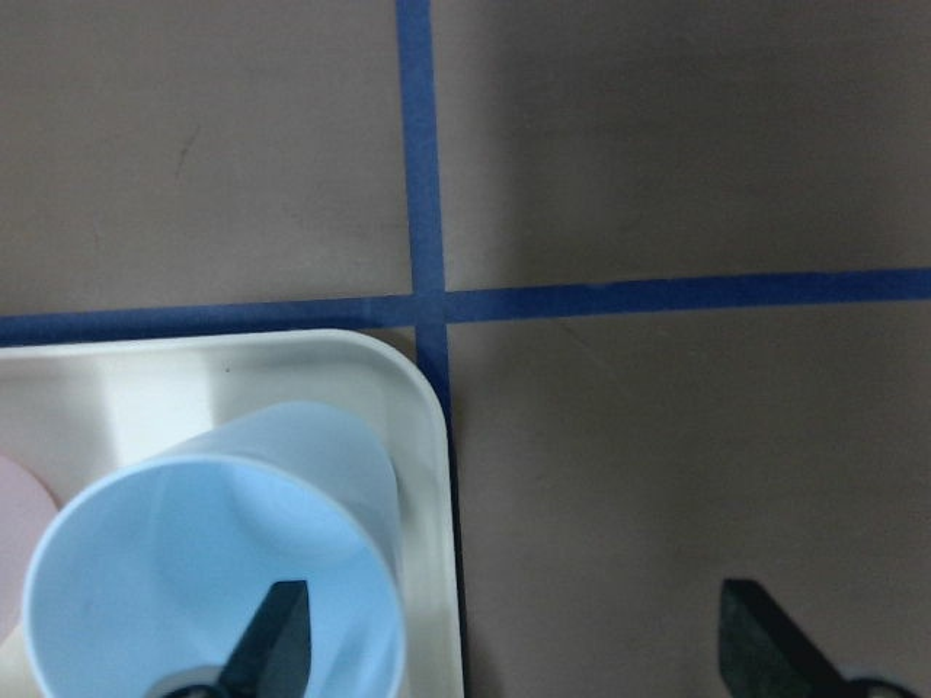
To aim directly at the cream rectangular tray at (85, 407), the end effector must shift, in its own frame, up.
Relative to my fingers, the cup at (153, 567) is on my left.
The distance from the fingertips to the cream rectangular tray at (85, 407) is 15 cm.
